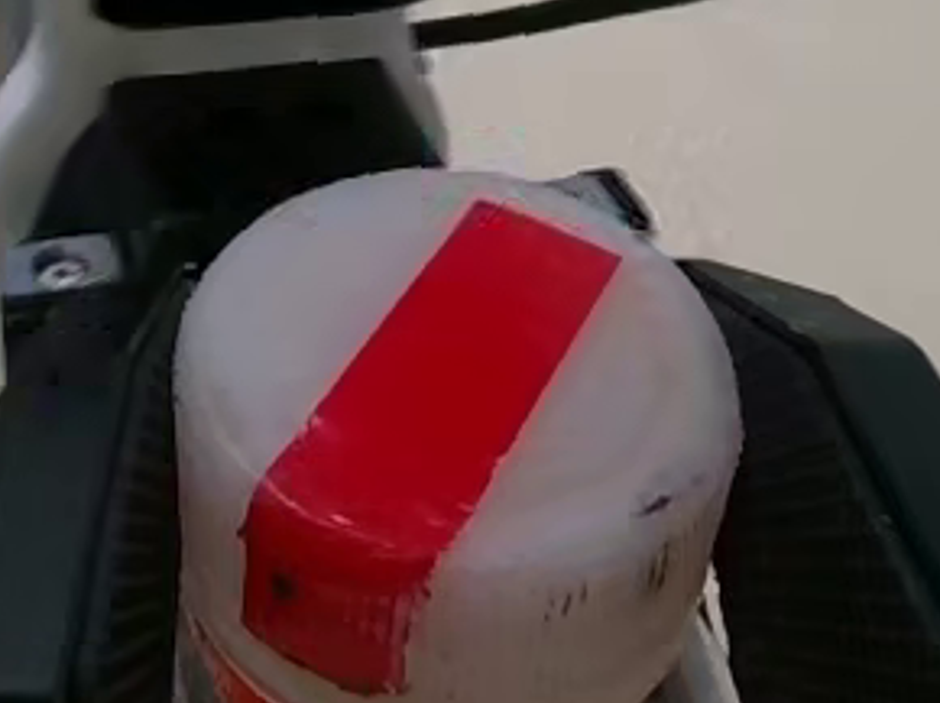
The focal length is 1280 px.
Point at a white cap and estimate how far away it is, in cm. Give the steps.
Location: (458, 396)
Opposite edges: (183, 466), (734, 466)
Size in pixels = 734 - 183 = 551 px
Real size: about 3.5 cm
Depth = focal length * real size / size in pixels = 1280 * 3.5 / 551 = 8.1 cm
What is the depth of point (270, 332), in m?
0.085
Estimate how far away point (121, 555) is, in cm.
7.0
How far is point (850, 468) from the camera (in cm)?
7.2
